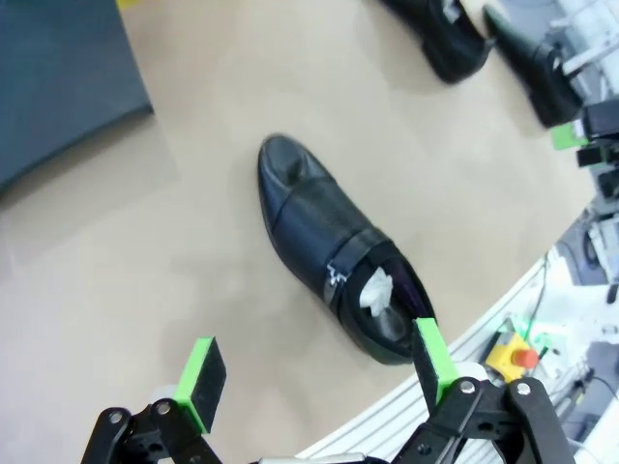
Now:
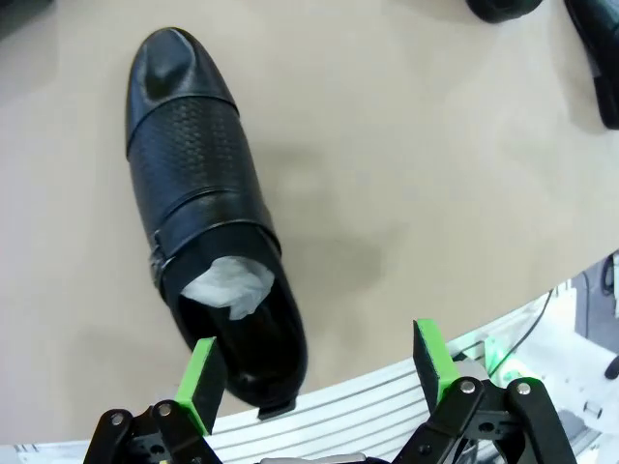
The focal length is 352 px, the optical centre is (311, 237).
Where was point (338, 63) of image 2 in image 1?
[375, 142]
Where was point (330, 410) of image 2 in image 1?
[415, 406]
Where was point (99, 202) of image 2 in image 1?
[244, 268]
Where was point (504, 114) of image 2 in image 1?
[478, 147]
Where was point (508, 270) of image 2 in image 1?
[512, 248]
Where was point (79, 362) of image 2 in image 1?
[242, 403]
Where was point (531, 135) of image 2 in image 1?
[498, 155]
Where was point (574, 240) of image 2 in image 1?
[548, 215]
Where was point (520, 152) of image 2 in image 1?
[495, 168]
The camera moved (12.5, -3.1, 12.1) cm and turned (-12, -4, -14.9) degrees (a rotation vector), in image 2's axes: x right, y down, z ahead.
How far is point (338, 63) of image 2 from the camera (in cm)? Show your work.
Match in image 1: (375, 142)
Lens distortion: too large to triangulate
Depth ≈ 26.3 cm
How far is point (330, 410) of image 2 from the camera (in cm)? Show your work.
Match in image 1: (415, 406)
Lens distortion: too large to triangulate
Depth ≈ 46.3 cm
